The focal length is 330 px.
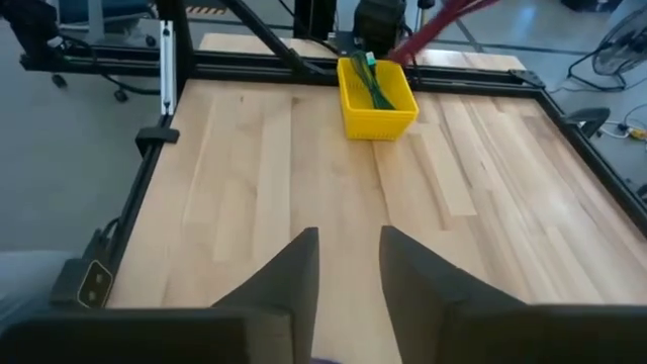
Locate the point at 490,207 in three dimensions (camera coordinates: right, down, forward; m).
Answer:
(0.255, 0.035, 0.490)

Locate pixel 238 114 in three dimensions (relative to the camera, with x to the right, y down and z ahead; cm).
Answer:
(-14.4, -12.1, 56.9)

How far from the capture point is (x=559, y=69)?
2.659 meters

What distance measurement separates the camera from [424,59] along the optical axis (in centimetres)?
76.2

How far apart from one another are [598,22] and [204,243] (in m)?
4.601

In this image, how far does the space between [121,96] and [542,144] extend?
2.043m

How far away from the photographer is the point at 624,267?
0.446m

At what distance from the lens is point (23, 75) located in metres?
1.939

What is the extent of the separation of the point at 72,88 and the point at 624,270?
247.1 centimetres

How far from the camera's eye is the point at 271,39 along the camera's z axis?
1.889ft

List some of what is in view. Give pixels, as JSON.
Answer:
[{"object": "green cable", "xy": [376, 85]}]

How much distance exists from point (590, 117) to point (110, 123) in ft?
6.573

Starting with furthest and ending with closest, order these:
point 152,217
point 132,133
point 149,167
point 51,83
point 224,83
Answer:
1. point 51,83
2. point 132,133
3. point 224,83
4. point 149,167
5. point 152,217

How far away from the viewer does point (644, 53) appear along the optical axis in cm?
239.1

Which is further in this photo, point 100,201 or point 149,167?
point 100,201

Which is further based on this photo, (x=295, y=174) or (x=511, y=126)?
(x=511, y=126)

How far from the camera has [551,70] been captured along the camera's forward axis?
2635mm

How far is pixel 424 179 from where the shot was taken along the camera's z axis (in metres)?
0.514
